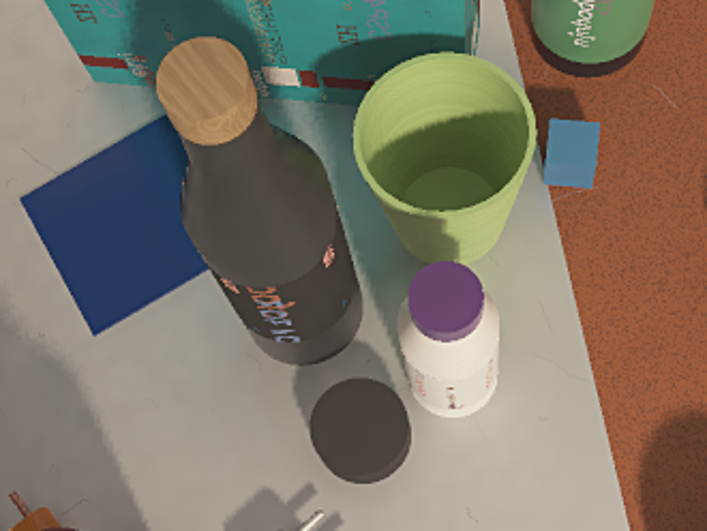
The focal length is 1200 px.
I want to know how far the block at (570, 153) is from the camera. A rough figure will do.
23in
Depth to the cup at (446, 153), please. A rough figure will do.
24in
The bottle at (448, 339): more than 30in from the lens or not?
nope
